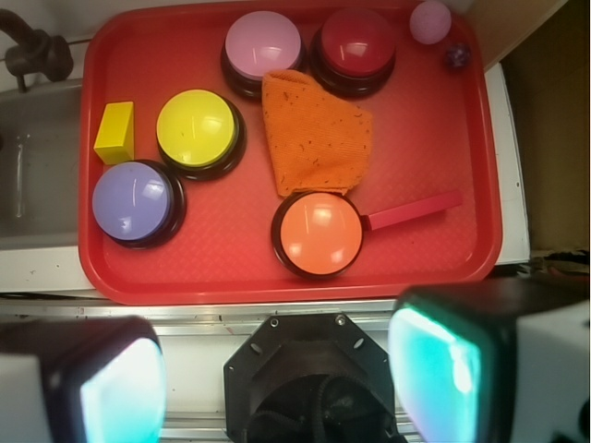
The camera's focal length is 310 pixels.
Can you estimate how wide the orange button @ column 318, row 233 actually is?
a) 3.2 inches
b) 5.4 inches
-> a
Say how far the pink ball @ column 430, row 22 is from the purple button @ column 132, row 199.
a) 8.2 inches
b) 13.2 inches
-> b
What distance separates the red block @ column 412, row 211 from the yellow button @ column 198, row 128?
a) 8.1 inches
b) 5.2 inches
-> a
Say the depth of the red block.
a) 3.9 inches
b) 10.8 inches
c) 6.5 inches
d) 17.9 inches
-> b
